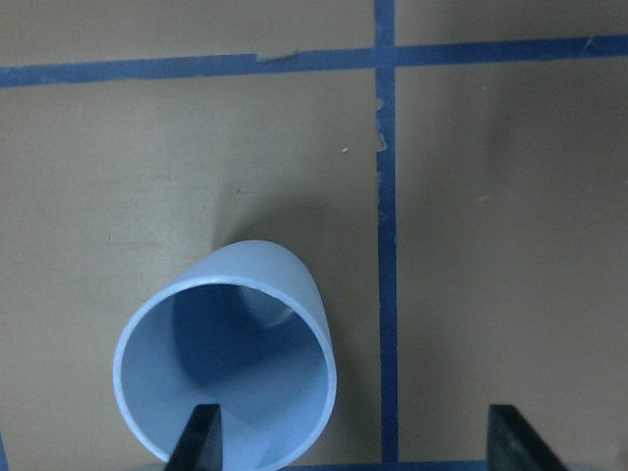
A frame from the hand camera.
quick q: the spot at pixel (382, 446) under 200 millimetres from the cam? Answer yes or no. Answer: No.
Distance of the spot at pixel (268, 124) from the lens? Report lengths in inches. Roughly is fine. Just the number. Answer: 10
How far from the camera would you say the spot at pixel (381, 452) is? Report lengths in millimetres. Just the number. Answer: 299
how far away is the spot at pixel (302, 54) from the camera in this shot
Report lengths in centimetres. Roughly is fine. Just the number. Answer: 25
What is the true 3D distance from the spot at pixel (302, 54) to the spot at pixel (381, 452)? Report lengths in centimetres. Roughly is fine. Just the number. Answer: 23
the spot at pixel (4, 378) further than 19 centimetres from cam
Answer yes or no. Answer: Yes.
